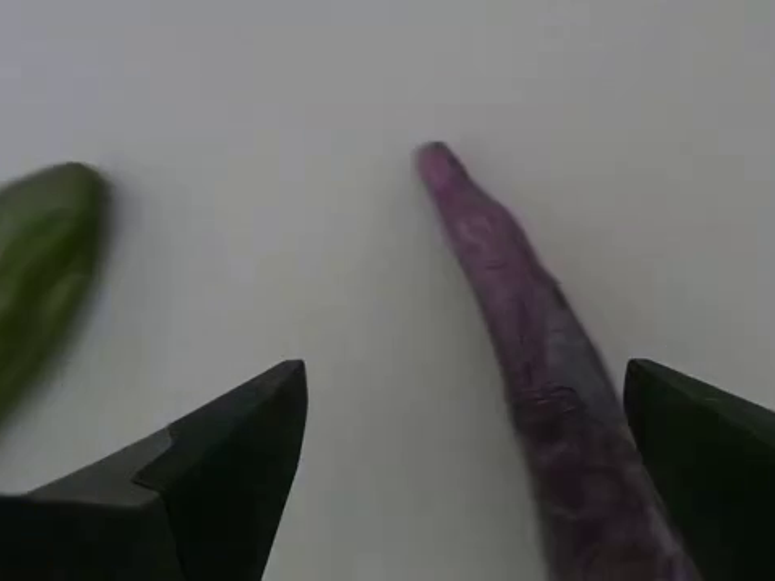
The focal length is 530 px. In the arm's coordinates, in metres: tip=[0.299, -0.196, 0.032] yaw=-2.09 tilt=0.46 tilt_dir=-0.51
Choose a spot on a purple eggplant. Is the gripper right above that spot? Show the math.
Purple eggplant: pixel (538, 355)
Going straight down, the gripper lands at: (449, 377)
Error right in the image ≈ 0.021 m
Error up in the image ≈ 0.005 m
Image right, in the arm's axes = (cos(yaw), sin(yaw)) = (cos(-2.09), sin(-2.09)) = (-0.496, -0.868)
Image up, in the arm's axes = (-sin(yaw), cos(yaw)) = (0.868, -0.496)
Move = error right · image right + error up · image up = 0.021 · (-0.496, -0.868) + 0.005 · (0.868, -0.496) = (-0.006, -0.021) m
Goal = tip + move = (0.299, -0.196) + (-0.006, -0.021) = (0.293, -0.217) m
Length of the move = √((-0.006)² + (-0.021)²) = 0.022 m
Lined up (within 0.02 m)? 0.022 ≥ 0.02, so no
